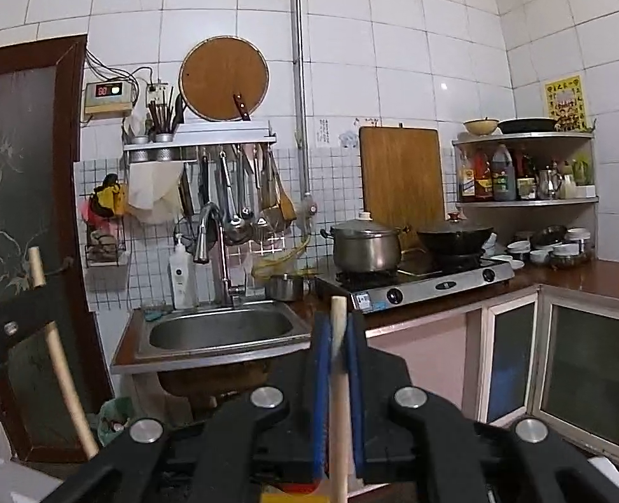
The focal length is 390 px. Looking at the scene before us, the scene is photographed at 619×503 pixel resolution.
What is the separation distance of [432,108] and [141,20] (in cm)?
143.5

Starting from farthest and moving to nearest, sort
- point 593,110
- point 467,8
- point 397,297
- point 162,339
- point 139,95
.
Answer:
point 467,8 → point 593,110 → point 139,95 → point 397,297 → point 162,339

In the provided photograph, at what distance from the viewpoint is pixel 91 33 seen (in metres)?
1.252

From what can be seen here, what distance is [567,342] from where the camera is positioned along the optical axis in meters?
1.261

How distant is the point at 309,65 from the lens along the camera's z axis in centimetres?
156.8

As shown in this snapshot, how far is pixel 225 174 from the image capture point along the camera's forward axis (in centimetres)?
142.3

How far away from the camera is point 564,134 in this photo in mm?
1486

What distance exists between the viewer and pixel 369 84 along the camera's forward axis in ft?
5.471

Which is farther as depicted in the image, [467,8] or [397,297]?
[467,8]

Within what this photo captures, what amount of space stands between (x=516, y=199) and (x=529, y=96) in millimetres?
707

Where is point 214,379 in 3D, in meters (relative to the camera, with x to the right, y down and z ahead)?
(-0.279, 0.375, 1.077)

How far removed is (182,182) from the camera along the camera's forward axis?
1.384 metres

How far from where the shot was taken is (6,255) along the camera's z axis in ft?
4.162

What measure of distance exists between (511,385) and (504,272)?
484 millimetres

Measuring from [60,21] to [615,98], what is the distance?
2.542 metres

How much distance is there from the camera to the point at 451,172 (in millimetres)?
1858

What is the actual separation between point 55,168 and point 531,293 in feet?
6.362

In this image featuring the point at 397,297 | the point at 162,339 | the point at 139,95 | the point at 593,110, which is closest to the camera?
the point at 162,339

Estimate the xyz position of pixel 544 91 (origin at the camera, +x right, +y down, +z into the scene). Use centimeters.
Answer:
(129.0, -86.1, 174.1)

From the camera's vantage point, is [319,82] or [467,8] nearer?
[319,82]

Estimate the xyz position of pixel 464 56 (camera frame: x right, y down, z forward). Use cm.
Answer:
(84.4, -105.9, 183.5)

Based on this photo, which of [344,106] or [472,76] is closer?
[344,106]

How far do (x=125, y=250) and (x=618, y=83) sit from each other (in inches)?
90.65
